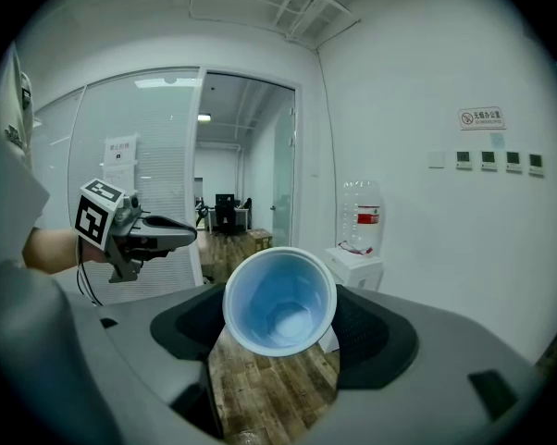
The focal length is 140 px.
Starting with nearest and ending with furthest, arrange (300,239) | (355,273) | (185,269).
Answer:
1. (355,273)
2. (185,269)
3. (300,239)

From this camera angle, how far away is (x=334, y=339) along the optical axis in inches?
31.84

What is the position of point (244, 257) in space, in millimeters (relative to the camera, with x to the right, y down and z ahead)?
(-650, 681, 2618)

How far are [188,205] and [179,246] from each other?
0.92 meters

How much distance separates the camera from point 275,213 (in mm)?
2025

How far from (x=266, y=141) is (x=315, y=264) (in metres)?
3.20

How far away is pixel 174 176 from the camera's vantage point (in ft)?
2.87

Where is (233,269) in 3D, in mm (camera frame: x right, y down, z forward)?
(-730, 774, 2167)

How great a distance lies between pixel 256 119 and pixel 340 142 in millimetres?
3185

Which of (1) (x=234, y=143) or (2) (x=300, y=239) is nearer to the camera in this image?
(2) (x=300, y=239)

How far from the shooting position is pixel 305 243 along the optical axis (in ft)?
4.72

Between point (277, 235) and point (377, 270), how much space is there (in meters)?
1.38

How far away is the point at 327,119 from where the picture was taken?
1.13 meters

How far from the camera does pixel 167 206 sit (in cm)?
89.7

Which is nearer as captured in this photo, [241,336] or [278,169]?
[241,336]

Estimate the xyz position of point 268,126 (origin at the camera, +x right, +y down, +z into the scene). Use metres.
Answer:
(-0.202, -1.991, 2.531)

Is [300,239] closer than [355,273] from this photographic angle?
No

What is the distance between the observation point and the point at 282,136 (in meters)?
1.52

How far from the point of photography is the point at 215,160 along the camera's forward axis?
4053mm

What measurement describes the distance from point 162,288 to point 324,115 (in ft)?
7.41

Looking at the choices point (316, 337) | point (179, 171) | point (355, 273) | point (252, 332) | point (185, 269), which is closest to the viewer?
point (316, 337)

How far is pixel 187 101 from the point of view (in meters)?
0.77

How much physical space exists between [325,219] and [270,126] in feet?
7.53
